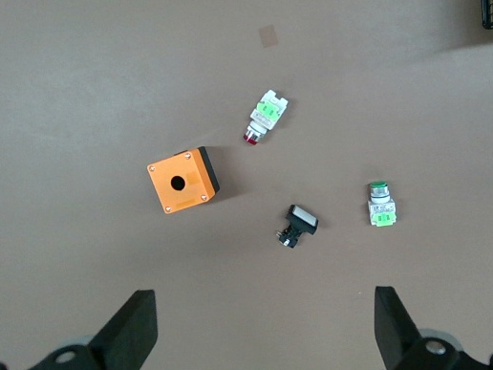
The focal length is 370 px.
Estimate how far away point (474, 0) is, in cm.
52.2
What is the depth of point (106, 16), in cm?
56.2
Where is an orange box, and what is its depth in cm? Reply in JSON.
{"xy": [185, 183], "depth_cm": 53.4}
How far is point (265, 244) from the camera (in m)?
0.603
